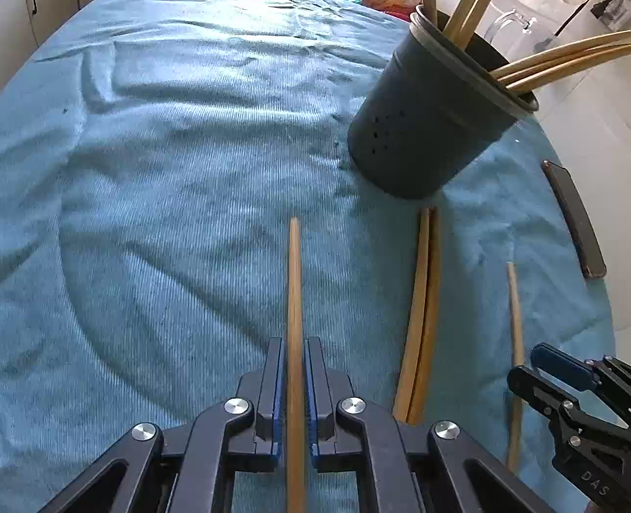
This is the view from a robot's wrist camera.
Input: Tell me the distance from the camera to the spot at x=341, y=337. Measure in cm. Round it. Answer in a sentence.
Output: The distance between the lens and the spot at x=341, y=337 is 14 cm.
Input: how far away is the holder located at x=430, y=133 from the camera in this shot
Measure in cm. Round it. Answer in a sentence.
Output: The distance between the lens and the holder located at x=430, y=133 is 14 cm.
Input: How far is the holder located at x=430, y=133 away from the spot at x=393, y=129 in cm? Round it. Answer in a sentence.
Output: The real-world distance between the holder located at x=430, y=133 and the spot at x=393, y=129 is approximately 2 cm.
